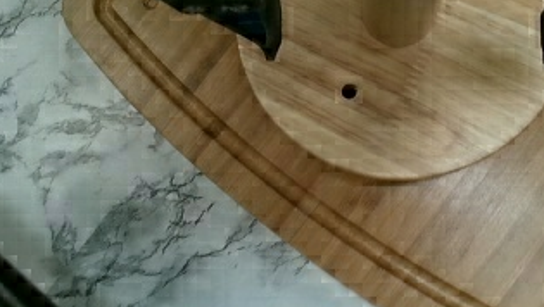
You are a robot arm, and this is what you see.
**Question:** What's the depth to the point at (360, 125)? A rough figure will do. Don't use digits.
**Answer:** nine inches

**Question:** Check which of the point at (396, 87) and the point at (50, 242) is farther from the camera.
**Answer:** the point at (50, 242)

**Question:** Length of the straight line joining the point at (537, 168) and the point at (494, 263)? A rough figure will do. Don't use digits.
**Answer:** two inches

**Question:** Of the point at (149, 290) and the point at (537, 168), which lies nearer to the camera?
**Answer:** the point at (537, 168)

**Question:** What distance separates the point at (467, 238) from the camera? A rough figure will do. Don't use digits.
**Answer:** nine inches

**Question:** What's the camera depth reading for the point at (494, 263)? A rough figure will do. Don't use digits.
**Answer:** nine inches

